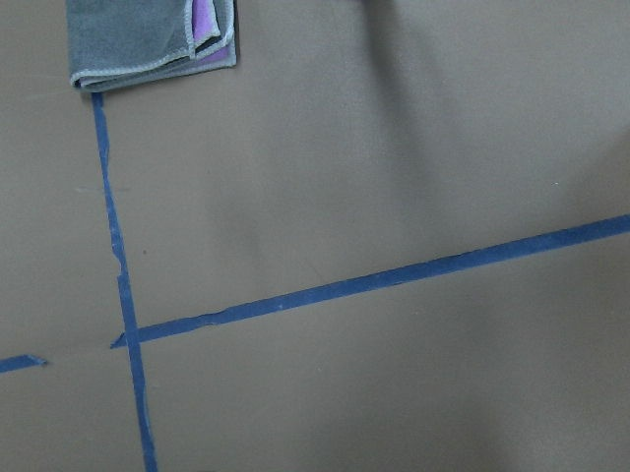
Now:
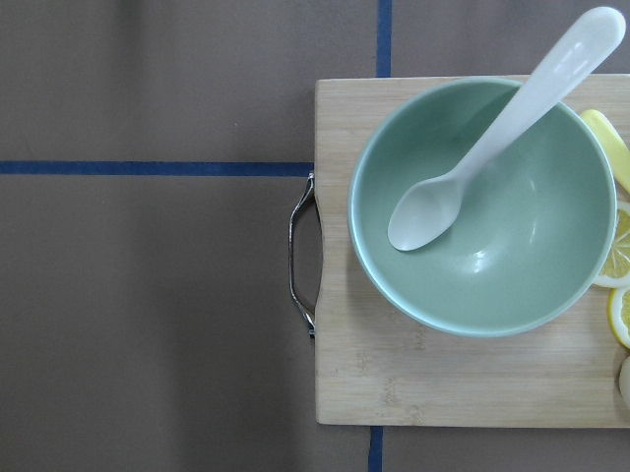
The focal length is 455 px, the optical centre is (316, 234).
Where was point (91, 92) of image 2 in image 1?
[372, 194]
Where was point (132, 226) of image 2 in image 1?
[461, 334]
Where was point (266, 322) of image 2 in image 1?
out of view
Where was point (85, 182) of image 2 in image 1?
[390, 295]
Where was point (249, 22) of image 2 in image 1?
[536, 67]
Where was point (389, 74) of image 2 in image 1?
out of view
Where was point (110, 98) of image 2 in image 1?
[396, 195]
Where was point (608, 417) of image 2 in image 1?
out of view
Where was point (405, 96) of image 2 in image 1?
out of view
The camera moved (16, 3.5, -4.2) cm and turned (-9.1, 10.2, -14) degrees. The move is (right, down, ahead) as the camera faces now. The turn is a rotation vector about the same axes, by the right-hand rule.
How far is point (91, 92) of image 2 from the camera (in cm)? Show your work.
In image 1: (372, 194)
Lens distortion: small
Without the rotation = (372, 194) rotated by (9.1, -10.2, 14) degrees = (309, 126)
Shift in x = 309 - 91 = 218 px
Pixels from centre = 309 - 316 = -7 px
Depth = (focal length * move right - pixels from centre * move ahead) / shift = (455 * 16 - (-7) * (-4.2)) / 218 = (7280 - 29.4) / 218 = 7250.6 / 218 = 33.3 cm
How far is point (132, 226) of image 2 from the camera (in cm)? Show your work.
In image 1: (461, 334)
Lens distortion: small
Without the rotation = (461, 334) rotated by (9.1, -10.2, 14) degrees = (356, 279)
Shift in x = 356 - 132 = 224 px
Pixels from centre = 356 - 316 = 40 px
Depth = (focal length * move right - pixels from centre * move ahead) / shift = (455 * 16 - 40 * (-4.2)) / 224 = (7280 - (-168)) / 224 = 7448 / 224 = 33.2 cm
